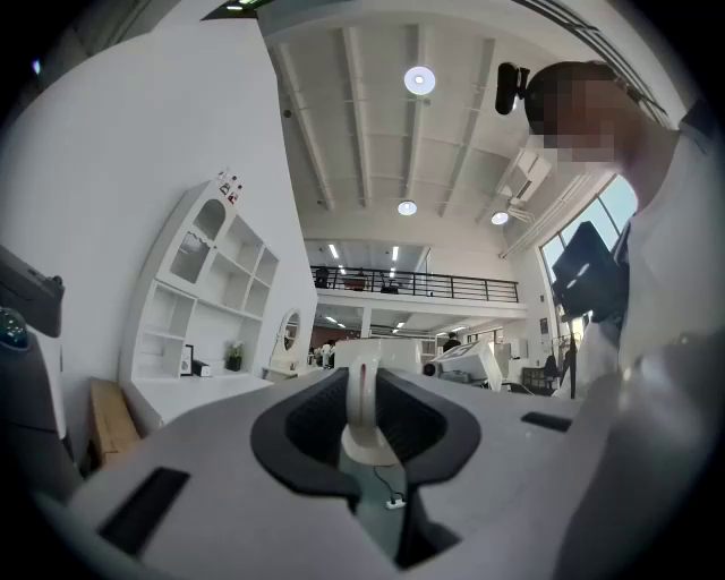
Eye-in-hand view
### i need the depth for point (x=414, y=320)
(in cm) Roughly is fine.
646cm.

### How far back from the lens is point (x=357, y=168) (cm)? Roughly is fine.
509cm.

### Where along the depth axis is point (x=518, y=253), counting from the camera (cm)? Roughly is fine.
531cm.

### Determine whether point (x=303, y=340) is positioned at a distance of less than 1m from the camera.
No.

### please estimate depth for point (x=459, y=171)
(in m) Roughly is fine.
4.23m.

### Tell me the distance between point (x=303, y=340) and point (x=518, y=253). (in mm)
8020mm.

